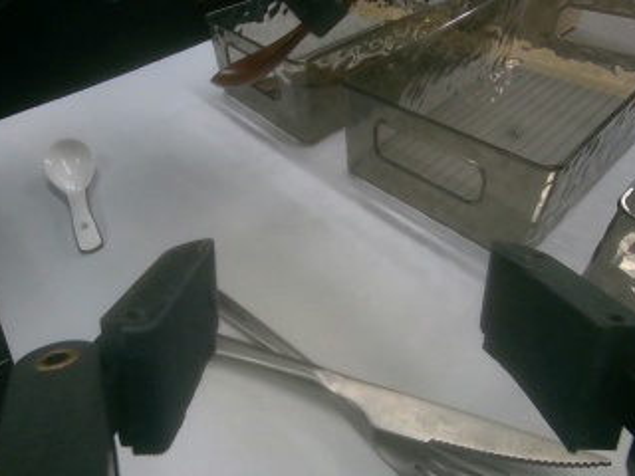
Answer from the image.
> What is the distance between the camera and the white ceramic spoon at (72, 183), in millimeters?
363 mm.
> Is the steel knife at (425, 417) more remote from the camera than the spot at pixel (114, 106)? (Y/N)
N.
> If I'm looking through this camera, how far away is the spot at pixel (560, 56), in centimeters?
41.4 cm.
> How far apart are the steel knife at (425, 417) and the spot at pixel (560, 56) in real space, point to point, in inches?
15.1 in.
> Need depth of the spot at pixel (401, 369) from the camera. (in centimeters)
23.1 cm.
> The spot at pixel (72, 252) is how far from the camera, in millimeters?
312 mm.
